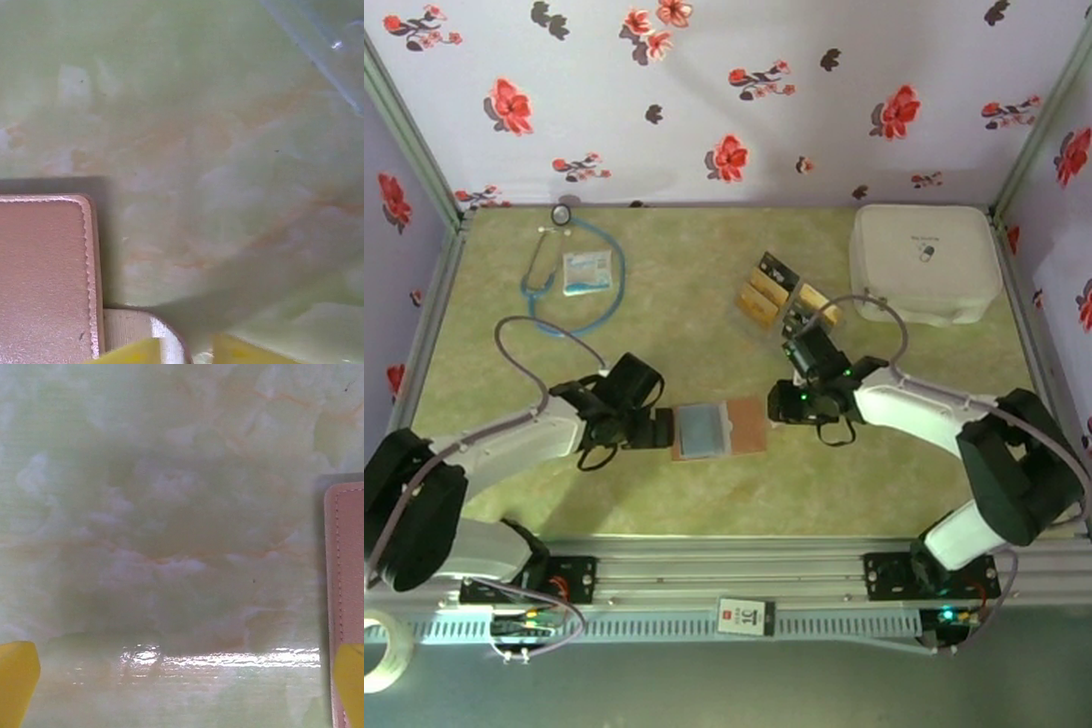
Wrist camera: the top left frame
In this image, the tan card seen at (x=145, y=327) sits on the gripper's left.
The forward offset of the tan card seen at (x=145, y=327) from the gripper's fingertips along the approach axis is 3 cm.
